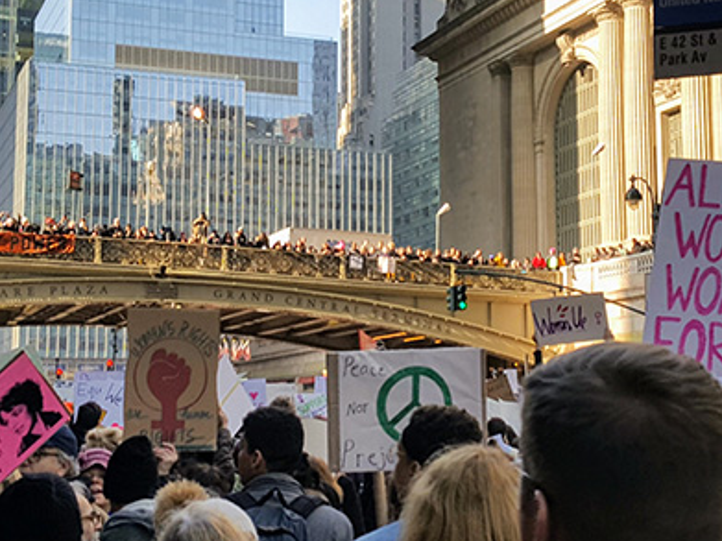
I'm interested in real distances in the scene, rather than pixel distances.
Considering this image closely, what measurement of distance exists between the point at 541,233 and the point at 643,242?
404 inches

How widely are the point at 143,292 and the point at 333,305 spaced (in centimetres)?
630

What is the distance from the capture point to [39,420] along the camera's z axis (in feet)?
24.9

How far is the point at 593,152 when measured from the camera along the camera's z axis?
50724mm

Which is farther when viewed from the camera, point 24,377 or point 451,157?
point 451,157

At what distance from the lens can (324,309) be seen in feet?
147

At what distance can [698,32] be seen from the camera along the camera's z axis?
23.2ft

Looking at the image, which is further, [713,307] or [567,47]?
[567,47]

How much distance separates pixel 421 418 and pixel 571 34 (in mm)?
46918

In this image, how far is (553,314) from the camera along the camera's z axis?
53.5ft

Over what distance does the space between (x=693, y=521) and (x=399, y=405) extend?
7793 mm

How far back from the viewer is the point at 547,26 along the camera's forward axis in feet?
172

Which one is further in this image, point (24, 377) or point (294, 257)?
point (294, 257)

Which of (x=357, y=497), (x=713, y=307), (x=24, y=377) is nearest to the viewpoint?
(x=713, y=307)

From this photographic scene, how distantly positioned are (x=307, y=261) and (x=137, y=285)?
18.7ft

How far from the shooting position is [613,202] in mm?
47927

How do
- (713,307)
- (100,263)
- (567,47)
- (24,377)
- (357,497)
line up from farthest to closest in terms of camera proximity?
1. (567,47)
2. (100,263)
3. (357,497)
4. (24,377)
5. (713,307)

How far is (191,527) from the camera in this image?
13.2 feet

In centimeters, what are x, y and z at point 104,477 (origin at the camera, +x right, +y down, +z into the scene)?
(-153, 123, 853)

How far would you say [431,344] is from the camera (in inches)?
1989

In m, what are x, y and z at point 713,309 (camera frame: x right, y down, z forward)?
(1.68, 0.18, 6.66)

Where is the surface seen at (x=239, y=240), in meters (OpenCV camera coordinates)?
(-3.93, -0.97, 45.88)

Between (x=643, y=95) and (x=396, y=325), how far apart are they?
37.1 ft
